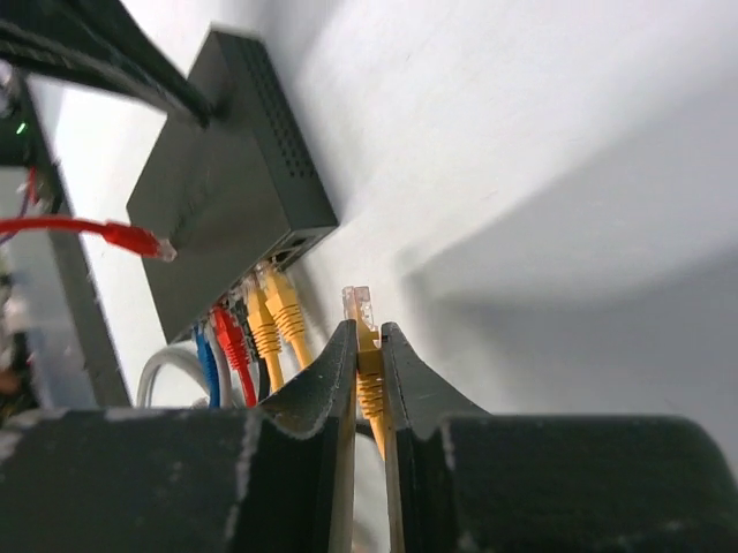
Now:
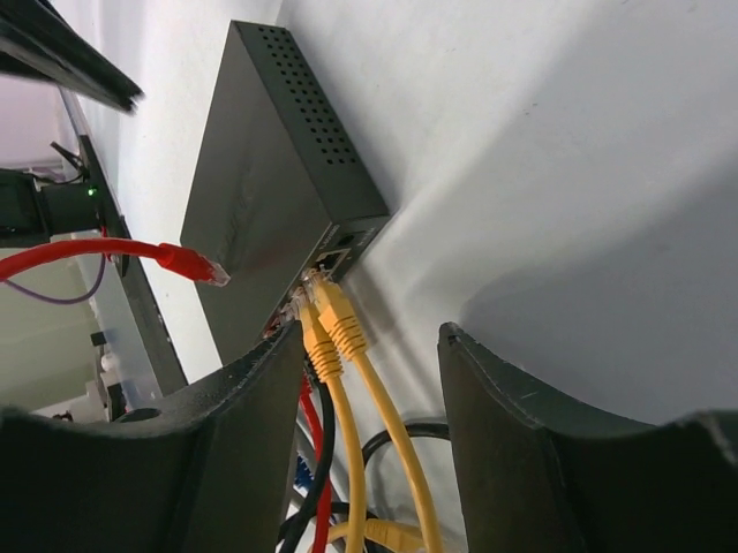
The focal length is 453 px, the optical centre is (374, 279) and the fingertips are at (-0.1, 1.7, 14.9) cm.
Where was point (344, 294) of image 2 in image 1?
[290, 285]
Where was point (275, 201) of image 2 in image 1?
[235, 196]
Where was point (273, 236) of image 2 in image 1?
[230, 226]
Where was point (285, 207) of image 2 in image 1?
[245, 205]
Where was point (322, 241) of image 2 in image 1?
[279, 242]
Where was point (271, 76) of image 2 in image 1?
[245, 85]
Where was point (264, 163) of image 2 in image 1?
[228, 161]
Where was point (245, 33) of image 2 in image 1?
[223, 42]
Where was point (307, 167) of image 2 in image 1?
[272, 176]
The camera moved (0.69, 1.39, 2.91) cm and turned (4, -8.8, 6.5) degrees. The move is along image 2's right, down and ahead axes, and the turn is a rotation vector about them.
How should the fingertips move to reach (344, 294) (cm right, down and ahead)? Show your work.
In image 1: (290, 285)
Lens distortion: small
With the camera's turn undone = (290, 285) rotated by (-4, 8.8, -6.5) degrees = (363, 322)
Disparity in y = 322 - 294 = 28 px
Pixels from centre = 322 - 279 = 43 px
Depth = (focal length * move down - pixels from centre * move ahead) / disparity = (453 * 1.39 - 43 * 2.91) / 28 = (629.67 - 125.13) / 28 = 504.54 / 28 = 18.0 cm
Right of the camera = (x - centre x) * depth / focal length = (344 - 374) * 18.0 / 453 = -1.2 cm
Down from the camera = (y - centre y) * depth / focal length = (294 - 279) * 18.0 / 453 = 0.6 cm
From the fingertips = (right, down, depth) - fingertips = (-1.2, 0.6, 18.0) - (-0.1, 1.7, 14.9) = (-1.1, -1.1, 3.1) cm
Between the fingers? no
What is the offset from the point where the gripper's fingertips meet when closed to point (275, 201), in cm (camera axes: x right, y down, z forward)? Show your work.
In image 1: (235, 196)
Lens distortion: small
With the camera's turn undone = (235, 196) rotated by (-4, 8.8, -6.5) degrees = (303, 242)
Disparity in y = 242 - 201 = 41 px
Pixels from centre = 242 - 279 = -37 px
Depth = (focal length * move down - pixels from centre * move ahead) / disparity = (453 * 1.39 - (-37) * 2.91) / 41 = (629.67 - (-107.67)) / 41 = 737.34 / 41 = 18.0 cm
Right of the camera = (x - centre x) * depth / focal length = (275 - 374) * 18.0 / 453 = -3.9 cm
Down from the camera = (y - centre y) * depth / focal length = (201 - 279) * 18.0 / 453 = -3.1 cm
From the fingertips = (right, down, depth) - fingertips = (-3.9, -3.1, 18.0) - (-0.1, 1.7, 14.9) = (-3.8, -4.8, 3.1) cm
Between the fingers? no
